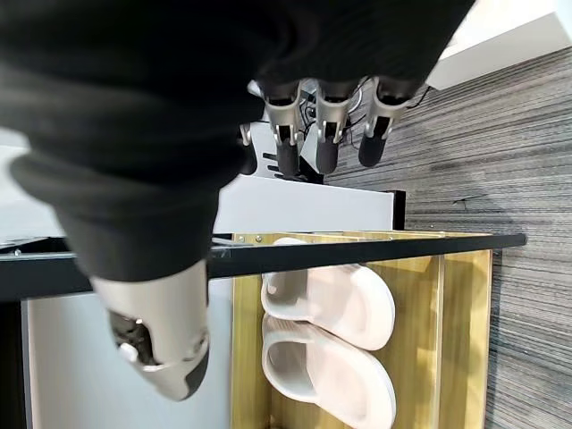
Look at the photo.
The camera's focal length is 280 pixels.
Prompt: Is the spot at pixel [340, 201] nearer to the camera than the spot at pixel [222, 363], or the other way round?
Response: The spot at pixel [222, 363].

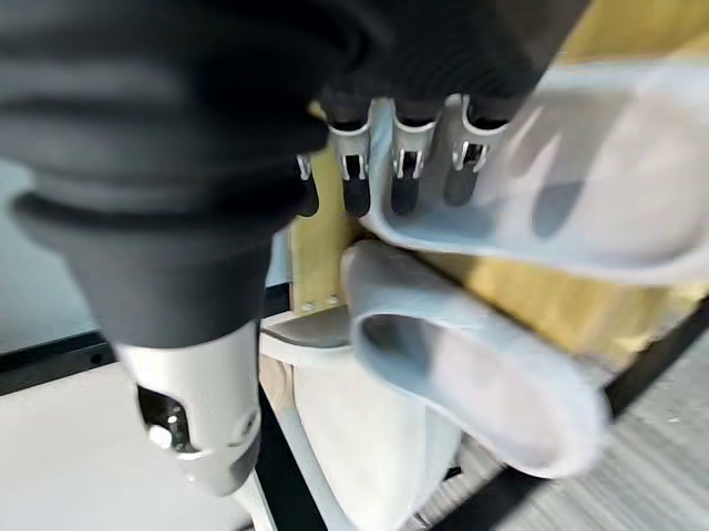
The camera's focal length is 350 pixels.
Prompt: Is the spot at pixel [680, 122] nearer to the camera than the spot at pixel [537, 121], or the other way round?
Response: The spot at pixel [680, 122].

